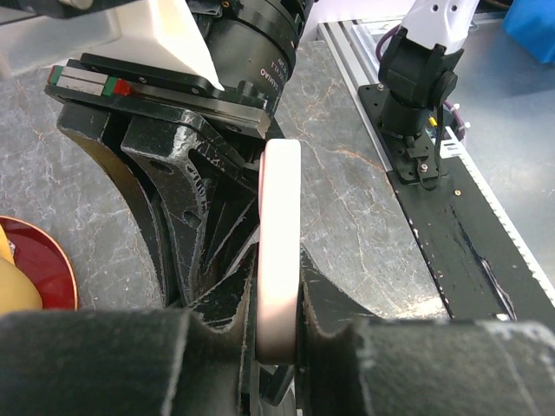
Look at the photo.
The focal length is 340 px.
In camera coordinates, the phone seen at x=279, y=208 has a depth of 104 millimeters.
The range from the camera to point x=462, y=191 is 450 millimeters.
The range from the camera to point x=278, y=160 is 110 millimeters.
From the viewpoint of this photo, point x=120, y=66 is 108 millimeters away.
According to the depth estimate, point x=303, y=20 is 157 millimeters from the camera.
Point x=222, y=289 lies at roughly 97 millimeters from the camera.
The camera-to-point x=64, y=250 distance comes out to 400 millimeters.
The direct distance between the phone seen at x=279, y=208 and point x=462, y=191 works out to 422 millimeters.
